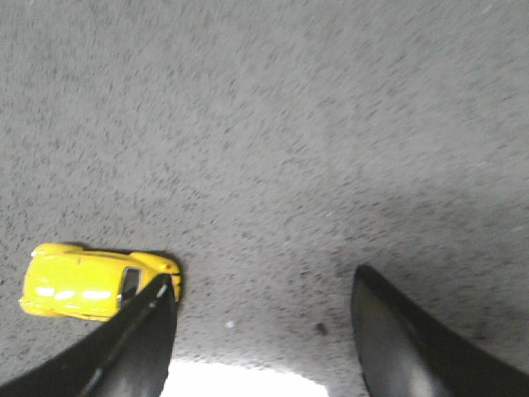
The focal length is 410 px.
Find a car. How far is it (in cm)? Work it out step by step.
Pixel: (70, 280)
Endpoints: (98, 319), (103, 251)
Size in pixels = √((103 - 98)² + (319 - 251)²) = 68 px
Physical size ≈ 4.1 cm
Distance from the camera = focal length · physical size / size in pixels = 410 · 4.1 / 68 = 24.7 cm
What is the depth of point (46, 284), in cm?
25.8
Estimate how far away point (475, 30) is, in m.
0.292
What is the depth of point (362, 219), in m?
0.264
